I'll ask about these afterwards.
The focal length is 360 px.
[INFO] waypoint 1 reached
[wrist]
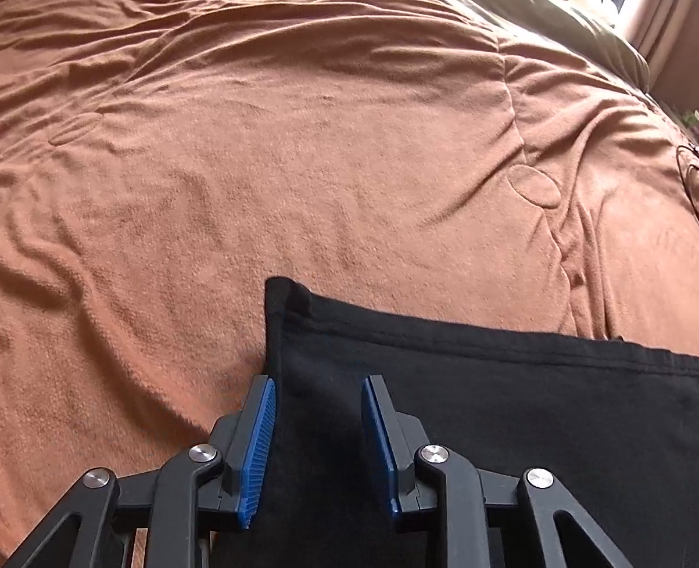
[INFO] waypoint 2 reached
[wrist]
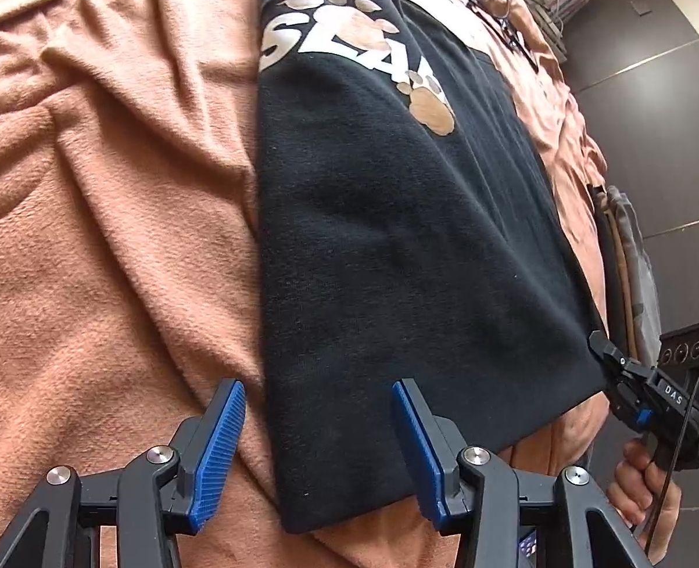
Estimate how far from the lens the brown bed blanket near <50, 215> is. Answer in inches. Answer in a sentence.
Seen from the camera, the brown bed blanket near <50, 215> lies at a depth of 3.6 inches.
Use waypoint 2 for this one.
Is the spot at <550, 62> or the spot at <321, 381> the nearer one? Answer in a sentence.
In the depth comparison of the spot at <550, 62> and the spot at <321, 381>, the closer one is the spot at <321, 381>.
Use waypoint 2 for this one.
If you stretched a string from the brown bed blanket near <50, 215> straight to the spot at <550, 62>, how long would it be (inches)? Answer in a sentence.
Going straight from the brown bed blanket near <50, 215> to the spot at <550, 62> covers 32.5 inches.
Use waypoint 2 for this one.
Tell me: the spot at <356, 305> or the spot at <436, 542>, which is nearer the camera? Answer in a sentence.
Comparing how far the spot at <356, 305> and the spot at <436, 542> are from the camera, the nearer is the spot at <356, 305>.
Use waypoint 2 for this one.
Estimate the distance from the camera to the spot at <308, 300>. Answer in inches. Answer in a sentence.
Relative to the camera, the spot at <308, 300> sits at a depth of 5.0 inches.
